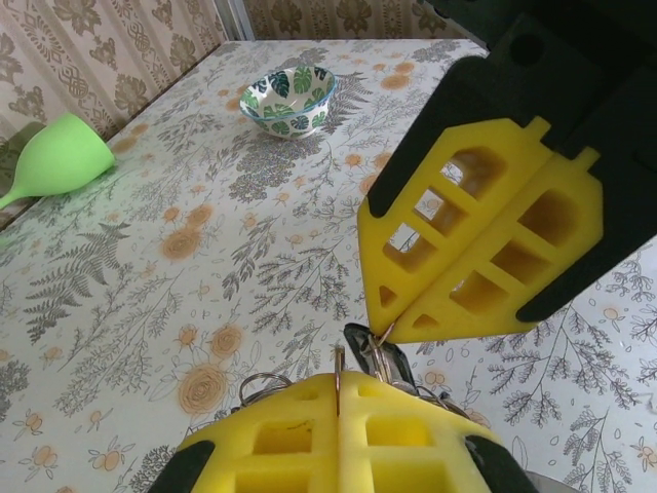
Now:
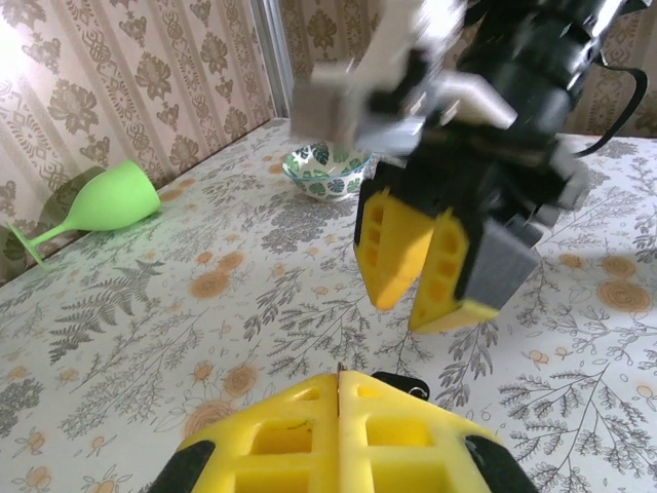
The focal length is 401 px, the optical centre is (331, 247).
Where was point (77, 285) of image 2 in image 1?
[42, 257]
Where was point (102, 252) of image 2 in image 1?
[61, 217]
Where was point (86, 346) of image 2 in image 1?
[65, 322]
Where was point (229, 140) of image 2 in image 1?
[178, 73]
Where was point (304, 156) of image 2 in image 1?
[262, 90]
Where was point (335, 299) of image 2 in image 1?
[311, 247]
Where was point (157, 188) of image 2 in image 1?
[107, 139]
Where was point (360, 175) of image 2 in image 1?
[325, 108]
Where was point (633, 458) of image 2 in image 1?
[598, 378]
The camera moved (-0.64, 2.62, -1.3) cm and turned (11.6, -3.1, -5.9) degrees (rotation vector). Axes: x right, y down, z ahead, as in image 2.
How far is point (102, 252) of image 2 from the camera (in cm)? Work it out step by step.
Same point in image 1: (61, 217)
Lens distortion: small
Corrected for the turn = (61, 217) rotated by (-11.6, 3.1, 5.9) degrees = (92, 272)
Disparity in y = 272 − 252 = 20 px
Pixels from centre = 272 − 247 = 25 px
Depth = (focal length × move down − pixels from centre × move ahead) ÷ disparity = (401 × 2.62 − 25 × (-1.3)) ÷ 20 = (1050.62 − (-32.5)) ÷ 20 = 1083.12 ÷ 20 = 54.2 cm
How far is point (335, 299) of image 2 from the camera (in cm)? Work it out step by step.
Same point in image 1: (311, 247)
Lens distortion: small
Corrected for the turn = (311, 247) rotated by (-11.6, 3.1, 5.9) degrees = (328, 328)
Disparity in y = 328 − 299 = 29 px
Pixels from centre = 328 − 247 = 81 px
Depth = (focal length × move down − pixels from centre × move ahead) ÷ disparity = (401 × 2.62 − 81 × (-1.3)) ÷ 29 = (1050.62 − (-105.3)) ÷ 29 = 1155.92 ÷ 29 = 39.9 cm
